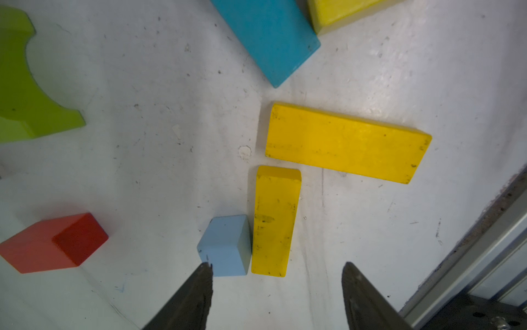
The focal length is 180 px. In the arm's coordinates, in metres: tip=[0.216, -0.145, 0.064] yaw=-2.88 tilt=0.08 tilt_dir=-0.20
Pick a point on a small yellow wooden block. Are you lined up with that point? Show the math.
Small yellow wooden block: pixel (279, 182)
Going straight down, the gripper lands at: (275, 218)
Error right in the image ≈ 0.002 m
Error up in the image ≈ 0.027 m
Image right, in the arm's axes = (cos(yaw), sin(yaw)) = (cos(-2.88), sin(-2.88)) = (-0.966, -0.259)
Image up, in the arm's axes = (-sin(yaw), cos(yaw)) = (0.259, -0.966)
Move = error right × image right + error up × image up = 0.002 × (-0.966, -0.259) + 0.027 × (0.259, -0.966) = (0.005, -0.027) m
Target = tip + move = (0.216, -0.145) + (0.005, -0.027) = (0.221, -0.172) m
Distance to move = √(0.005² + (-0.027)²) = 0.027 m
Lined up (within 0.02 m)? 0.027 ≥ 0.02, so no
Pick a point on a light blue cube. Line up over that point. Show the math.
Light blue cube: pixel (224, 245)
Going straight down, the gripper lands at: (275, 218)
Error right in the image ≈ -0.034 m
Error up in the image ≈ -0.011 m
Image right, in the arm's axes = (cos(yaw), sin(yaw)) = (cos(-2.88), sin(-2.88)) = (-0.966, -0.259)
Image up, in the arm's axes = (-sin(yaw), cos(yaw)) = (0.259, -0.966)
Move = error right × image right + error up × image up = -0.034 × (-0.966, -0.259) + (-0.011) × (0.259, -0.966) = (0.030, 0.019) m
Target = tip + move = (0.216, -0.145) + (0.030, 0.019) = (0.246, -0.126) m
Distance to move = √(0.030² + 0.019²) = 0.036 m
Lined up before the move (within 0.02 m)? 0.036 ≥ 0.02, so no
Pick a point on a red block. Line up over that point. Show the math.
Red block: pixel (55, 244)
Going straight down, the gripper lands at: (275, 218)
Error right in the image ≈ -0.160 m
Error up in the image ≈ -0.018 m
Image right, in the arm's axes = (cos(yaw), sin(yaw)) = (cos(-2.88), sin(-2.88)) = (-0.966, -0.259)
Image up, in the arm's axes = (-sin(yaw), cos(yaw)) = (0.259, -0.966)
Move = error right × image right + error up × image up = -0.160 × (-0.966, -0.259) + (-0.018) × (0.259, -0.966) = (0.150, 0.059) m
Target = tip + move = (0.216, -0.145) + (0.150, 0.059) = (0.366, -0.086) m
Distance to move = √(0.150² + 0.059²) = 0.161 m
Lined up before the move (within 0.02 m)? 0.161 ≥ 0.02, so no
